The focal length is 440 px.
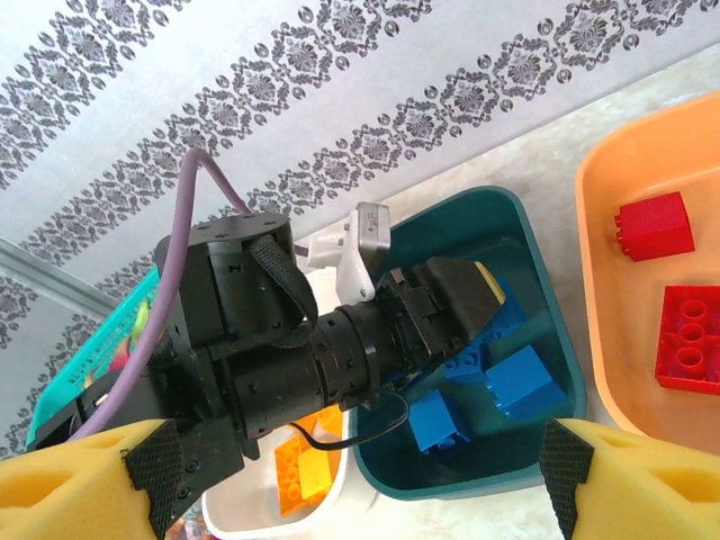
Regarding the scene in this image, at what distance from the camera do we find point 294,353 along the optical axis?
0.254 m

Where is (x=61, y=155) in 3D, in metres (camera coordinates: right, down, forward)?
(-0.393, -0.156, 0.576)

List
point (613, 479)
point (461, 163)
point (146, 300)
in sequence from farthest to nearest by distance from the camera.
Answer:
point (146, 300), point (461, 163), point (613, 479)

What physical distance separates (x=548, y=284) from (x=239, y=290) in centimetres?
20.2

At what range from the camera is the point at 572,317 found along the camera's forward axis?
13.55 inches

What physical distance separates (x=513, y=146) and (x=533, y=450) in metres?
0.324

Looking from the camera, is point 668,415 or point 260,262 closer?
point 260,262

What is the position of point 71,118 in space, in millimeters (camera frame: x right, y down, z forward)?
(-349, -188, 528)

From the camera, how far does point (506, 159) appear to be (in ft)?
1.588

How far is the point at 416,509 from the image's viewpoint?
0.336 meters

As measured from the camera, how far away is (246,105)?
0.495 meters

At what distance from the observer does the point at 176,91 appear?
0.489 m

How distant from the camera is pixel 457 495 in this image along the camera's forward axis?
0.903 ft

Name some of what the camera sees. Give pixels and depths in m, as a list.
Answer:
- orange tub [596,293]: 0.275 m

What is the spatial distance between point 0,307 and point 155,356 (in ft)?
2.273

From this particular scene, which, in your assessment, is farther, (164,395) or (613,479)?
(164,395)

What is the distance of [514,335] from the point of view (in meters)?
0.362

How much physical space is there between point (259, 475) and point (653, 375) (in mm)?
354
